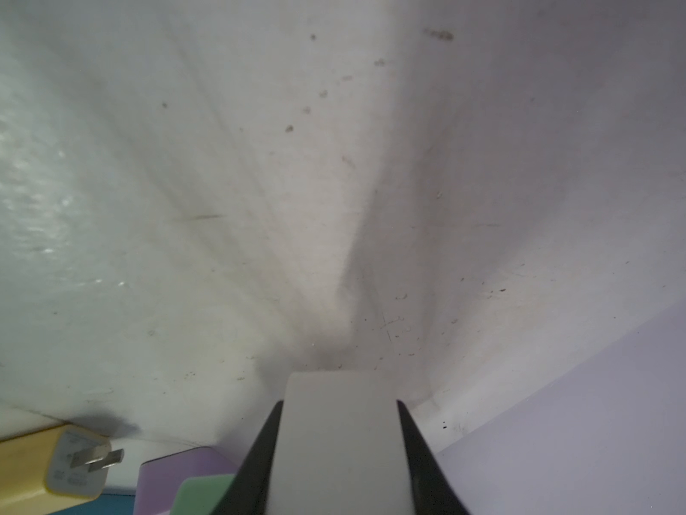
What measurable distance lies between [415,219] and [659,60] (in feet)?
0.254

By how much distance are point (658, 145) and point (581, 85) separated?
55 millimetres

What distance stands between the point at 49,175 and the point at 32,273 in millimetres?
34

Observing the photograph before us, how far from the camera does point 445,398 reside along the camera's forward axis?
282mm

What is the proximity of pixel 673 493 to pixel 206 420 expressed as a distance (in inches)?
17.40

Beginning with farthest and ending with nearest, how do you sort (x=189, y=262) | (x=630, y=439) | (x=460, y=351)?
1. (x=630, y=439)
2. (x=460, y=351)
3. (x=189, y=262)

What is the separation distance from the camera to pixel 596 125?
0.296 ft

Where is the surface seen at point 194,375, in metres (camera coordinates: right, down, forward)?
(-0.071, 0.052, 0.138)

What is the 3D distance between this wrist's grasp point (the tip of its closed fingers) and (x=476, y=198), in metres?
0.083

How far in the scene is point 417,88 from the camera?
2.69 inches

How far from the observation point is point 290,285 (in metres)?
0.108

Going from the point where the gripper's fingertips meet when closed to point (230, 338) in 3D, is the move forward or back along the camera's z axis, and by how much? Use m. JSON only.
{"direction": "forward", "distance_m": 0.028}

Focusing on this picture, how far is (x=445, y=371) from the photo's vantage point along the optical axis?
226mm

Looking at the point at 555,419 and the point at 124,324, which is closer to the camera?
the point at 124,324

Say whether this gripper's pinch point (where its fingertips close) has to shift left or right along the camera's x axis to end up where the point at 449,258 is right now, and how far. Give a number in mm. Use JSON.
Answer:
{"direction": "right", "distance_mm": 45}

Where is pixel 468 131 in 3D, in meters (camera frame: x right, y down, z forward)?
(0.035, -0.033, 0.080)

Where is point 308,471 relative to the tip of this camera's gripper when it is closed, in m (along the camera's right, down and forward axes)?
(-0.009, 0.000, -0.025)

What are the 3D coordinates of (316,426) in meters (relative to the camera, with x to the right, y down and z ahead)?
(-0.007, 0.043, 0.080)

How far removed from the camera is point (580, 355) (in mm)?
298

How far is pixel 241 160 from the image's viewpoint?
0.229 feet

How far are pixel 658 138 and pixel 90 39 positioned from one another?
0.165 meters

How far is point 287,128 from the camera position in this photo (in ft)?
0.220

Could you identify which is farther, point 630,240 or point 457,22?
point 630,240

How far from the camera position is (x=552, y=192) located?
107mm

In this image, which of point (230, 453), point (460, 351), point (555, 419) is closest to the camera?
point (460, 351)

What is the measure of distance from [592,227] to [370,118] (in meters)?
0.126
